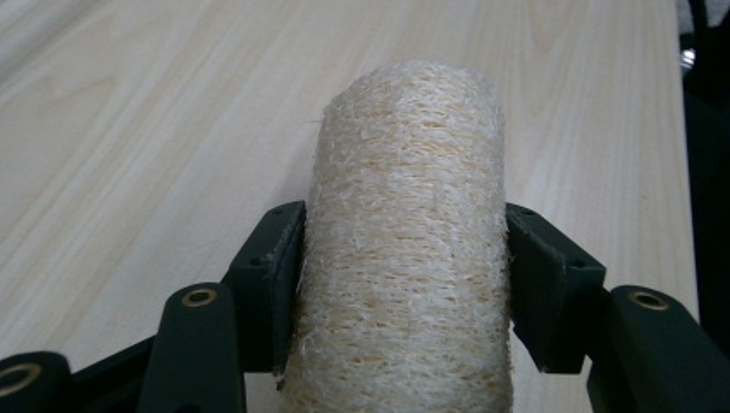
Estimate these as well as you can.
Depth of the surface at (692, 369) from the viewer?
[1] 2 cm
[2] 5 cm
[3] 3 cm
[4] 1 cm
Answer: 2
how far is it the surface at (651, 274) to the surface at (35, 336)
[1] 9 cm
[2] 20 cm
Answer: 2
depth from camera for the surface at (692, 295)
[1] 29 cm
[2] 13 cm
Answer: 2
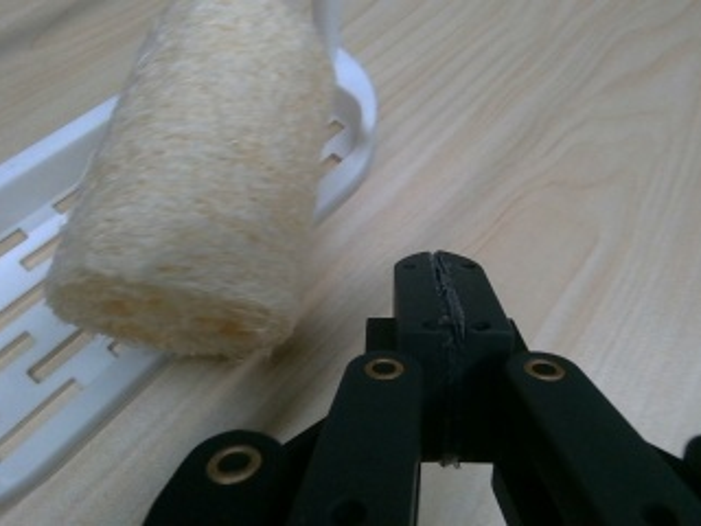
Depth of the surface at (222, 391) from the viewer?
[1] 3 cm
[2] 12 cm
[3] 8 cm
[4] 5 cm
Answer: 2
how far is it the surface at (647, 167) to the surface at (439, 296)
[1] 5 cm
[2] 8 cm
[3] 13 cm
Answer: 3
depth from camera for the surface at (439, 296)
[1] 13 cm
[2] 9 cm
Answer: 2
